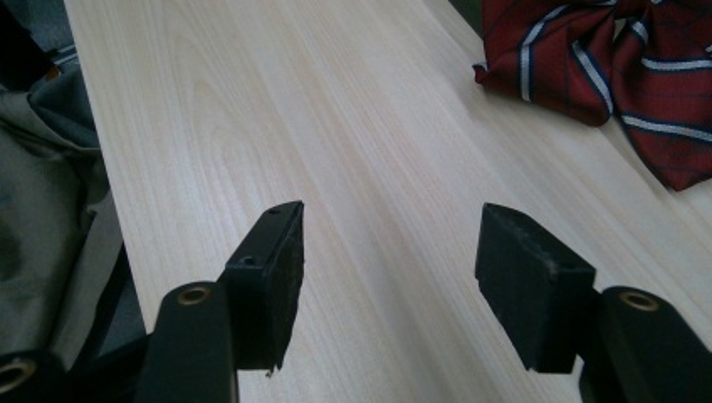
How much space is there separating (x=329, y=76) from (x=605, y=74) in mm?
142

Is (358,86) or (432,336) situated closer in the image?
(432,336)

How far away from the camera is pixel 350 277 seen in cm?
17.7

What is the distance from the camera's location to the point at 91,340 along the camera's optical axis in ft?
0.811

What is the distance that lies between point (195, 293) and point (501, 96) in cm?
18.4

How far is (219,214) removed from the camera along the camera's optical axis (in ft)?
0.642

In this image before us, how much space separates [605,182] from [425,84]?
0.104 metres

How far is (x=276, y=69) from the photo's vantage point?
0.222 m

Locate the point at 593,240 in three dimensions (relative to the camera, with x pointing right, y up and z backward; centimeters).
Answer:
(11.0, -1.8, -16.8)

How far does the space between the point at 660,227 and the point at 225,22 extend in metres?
0.271

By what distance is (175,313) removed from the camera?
0.064 m

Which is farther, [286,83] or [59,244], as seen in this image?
[59,244]

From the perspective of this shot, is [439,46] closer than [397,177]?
No

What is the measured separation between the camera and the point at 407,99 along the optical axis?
204 millimetres

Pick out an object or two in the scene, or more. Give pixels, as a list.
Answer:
- striped tie (603, 57)

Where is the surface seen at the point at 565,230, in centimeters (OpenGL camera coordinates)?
(9.9, -1.4, -17.1)

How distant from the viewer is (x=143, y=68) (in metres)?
0.236

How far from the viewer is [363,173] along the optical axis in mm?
193
